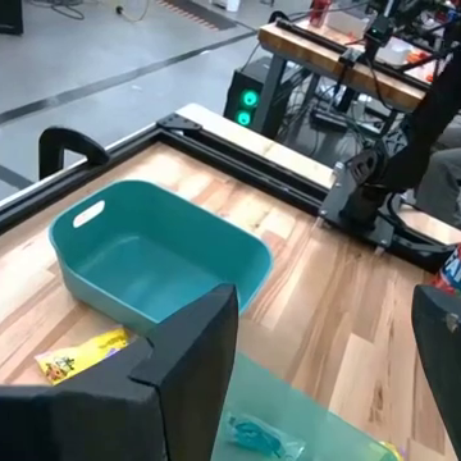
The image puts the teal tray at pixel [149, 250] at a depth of 20 inches.
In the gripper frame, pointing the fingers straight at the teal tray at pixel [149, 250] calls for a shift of 7 inches to the left and 5 inches down.
